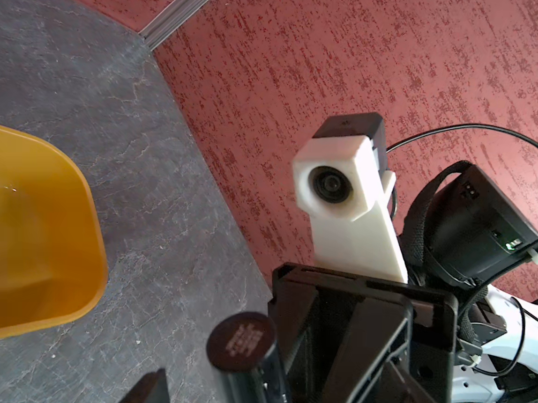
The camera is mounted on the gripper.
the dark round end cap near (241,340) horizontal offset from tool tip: left 9 mm
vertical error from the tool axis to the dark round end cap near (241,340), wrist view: up 16 mm
